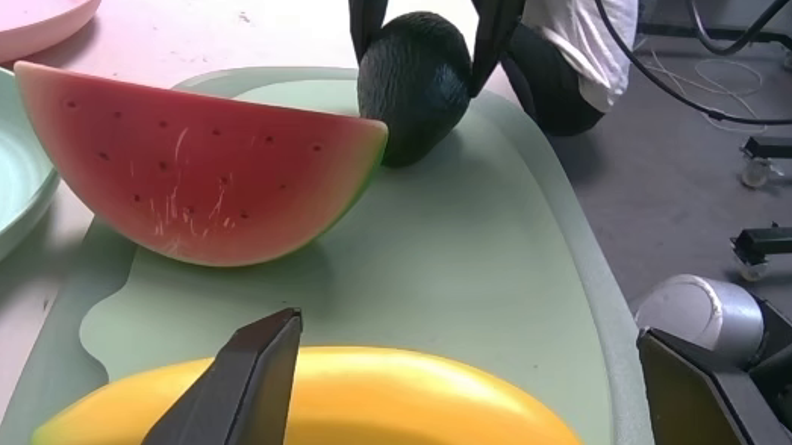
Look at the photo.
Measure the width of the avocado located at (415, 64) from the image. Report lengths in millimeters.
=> ~53mm
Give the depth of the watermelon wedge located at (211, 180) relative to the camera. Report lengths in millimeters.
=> ~196mm
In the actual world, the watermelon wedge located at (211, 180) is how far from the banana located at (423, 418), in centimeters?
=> ~10.7cm
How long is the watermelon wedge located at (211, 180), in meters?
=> ~0.102m
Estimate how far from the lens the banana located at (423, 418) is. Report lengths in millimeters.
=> ~153mm
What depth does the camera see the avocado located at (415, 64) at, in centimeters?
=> ~27.9cm
